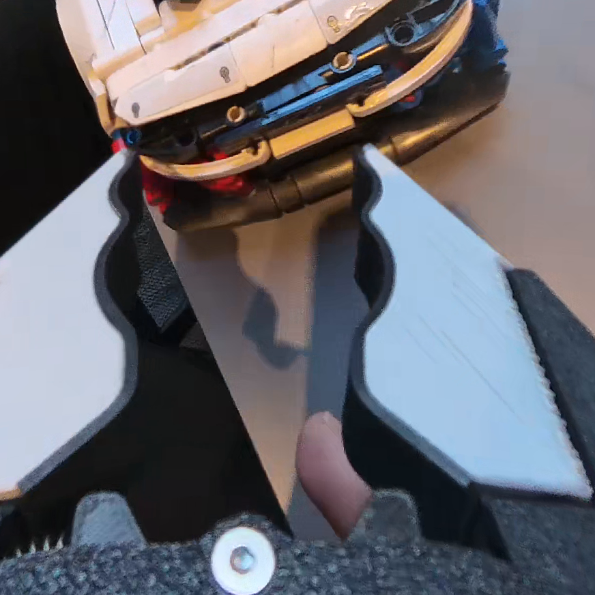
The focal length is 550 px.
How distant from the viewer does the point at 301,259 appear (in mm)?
183

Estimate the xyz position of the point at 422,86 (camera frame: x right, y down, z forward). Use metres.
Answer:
(0.034, -0.060, 0.148)

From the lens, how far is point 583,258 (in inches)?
6.37

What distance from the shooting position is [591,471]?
7.1 centimetres

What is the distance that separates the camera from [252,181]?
16.6 cm

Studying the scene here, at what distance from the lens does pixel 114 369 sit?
0.076 metres

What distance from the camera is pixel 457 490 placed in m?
0.069

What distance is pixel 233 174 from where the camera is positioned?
0.152 m

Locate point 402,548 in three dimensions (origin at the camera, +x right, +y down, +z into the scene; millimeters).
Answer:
(10, 23, 59)

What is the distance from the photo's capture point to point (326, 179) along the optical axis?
6.44 inches

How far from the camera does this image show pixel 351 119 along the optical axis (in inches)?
5.77

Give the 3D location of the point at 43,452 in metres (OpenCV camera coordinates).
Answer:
(-0.030, 0.017, 0.066)
